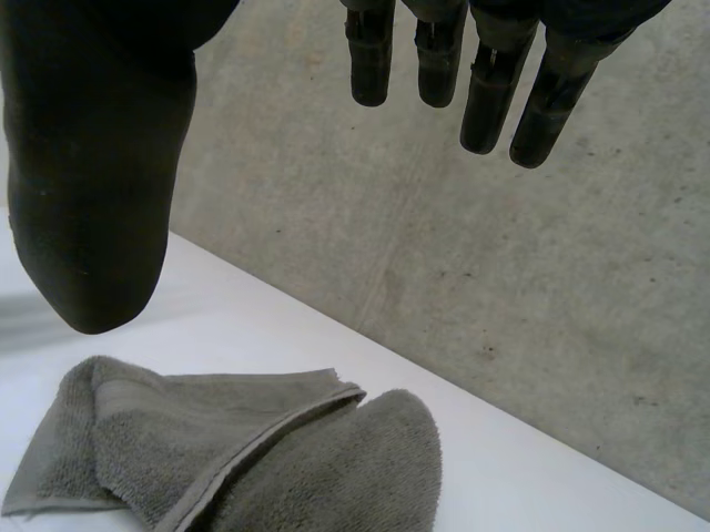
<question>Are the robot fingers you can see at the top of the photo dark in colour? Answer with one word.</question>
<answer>Yes</answer>
<question>How far off is the towel at (245, 454) from whoever took this picture?</question>
<answer>The camera is 284 mm from the towel at (245, 454).</answer>
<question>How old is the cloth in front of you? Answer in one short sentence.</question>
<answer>I can't tell how old the cloth is from the photo.</answer>
<question>Let me know whether the spot at pixel (56, 369) is farther from the camera than 200 mm. Yes or no?</question>
<answer>yes</answer>
<question>Please tell me the depth of the spot at pixel (73, 493) as seen from the camera.</question>
<answer>265 mm, roughly.</answer>
<question>Is it the case that the spot at pixel (284, 181) lies farther from the camera than the spot at pixel (328, 512)? Yes or no?</question>
<answer>yes</answer>
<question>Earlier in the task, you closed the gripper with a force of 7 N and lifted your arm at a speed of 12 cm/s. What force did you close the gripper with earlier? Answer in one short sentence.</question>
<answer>I closed the gripper with a force of 7 N.</answer>
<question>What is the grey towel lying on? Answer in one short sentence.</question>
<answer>The grey towel is lying on a white surface.</answer>
